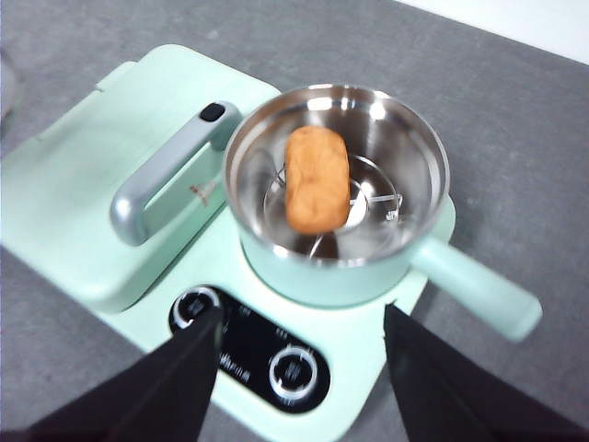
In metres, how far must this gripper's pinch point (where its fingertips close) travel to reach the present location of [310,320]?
0.20

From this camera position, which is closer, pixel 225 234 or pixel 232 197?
pixel 232 197

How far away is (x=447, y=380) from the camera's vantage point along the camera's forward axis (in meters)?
0.08

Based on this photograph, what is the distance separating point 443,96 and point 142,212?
0.39 metres

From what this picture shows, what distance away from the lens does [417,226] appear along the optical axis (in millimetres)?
272

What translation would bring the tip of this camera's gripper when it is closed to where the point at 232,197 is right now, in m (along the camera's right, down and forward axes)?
(-0.048, -0.045, 0.156)

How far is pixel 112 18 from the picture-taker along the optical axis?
0.62m

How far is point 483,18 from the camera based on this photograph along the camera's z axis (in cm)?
57.8

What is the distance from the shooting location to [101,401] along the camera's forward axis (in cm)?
7.4

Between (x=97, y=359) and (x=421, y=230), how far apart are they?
0.30m

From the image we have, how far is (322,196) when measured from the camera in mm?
283

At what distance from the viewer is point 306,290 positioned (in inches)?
11.72

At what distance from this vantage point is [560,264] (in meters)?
0.40

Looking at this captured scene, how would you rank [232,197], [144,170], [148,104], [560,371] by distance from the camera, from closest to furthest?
[232,197], [144,170], [560,371], [148,104]

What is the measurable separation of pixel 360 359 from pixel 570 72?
48.0cm

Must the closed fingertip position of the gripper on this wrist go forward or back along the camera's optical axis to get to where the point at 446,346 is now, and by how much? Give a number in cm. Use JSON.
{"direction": "back", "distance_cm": 2.9}

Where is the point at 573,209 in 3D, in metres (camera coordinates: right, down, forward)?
(0.280, -0.010, 0.430)

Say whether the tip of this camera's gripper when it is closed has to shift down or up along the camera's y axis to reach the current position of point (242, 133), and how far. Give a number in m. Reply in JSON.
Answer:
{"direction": "up", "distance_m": 0.093}

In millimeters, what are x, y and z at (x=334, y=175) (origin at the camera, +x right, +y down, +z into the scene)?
(23, -31, 290)

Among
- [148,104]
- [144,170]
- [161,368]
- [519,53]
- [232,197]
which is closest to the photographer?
[161,368]

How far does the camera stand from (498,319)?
0.26 meters

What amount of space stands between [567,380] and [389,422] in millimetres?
154

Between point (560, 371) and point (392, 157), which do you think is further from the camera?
point (560, 371)

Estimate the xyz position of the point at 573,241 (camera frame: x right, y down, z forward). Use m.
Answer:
(0.268, 0.022, 0.411)

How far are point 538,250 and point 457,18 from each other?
37.0cm

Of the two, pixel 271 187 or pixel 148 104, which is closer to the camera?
pixel 271 187

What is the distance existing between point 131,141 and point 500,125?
406mm
